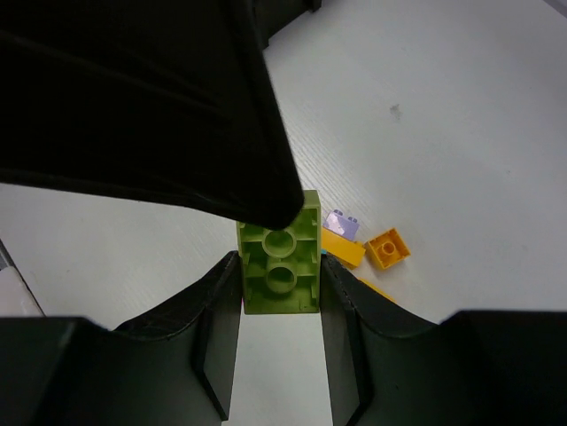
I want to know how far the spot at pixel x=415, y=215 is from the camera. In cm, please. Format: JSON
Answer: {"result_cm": 37.1}
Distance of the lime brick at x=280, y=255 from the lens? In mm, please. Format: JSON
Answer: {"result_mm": 131}
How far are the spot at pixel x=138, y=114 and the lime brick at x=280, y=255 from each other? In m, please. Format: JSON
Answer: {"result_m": 0.078}
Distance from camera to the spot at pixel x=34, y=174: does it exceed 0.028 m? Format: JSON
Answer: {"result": true}
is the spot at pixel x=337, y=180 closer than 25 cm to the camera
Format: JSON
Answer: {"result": false}
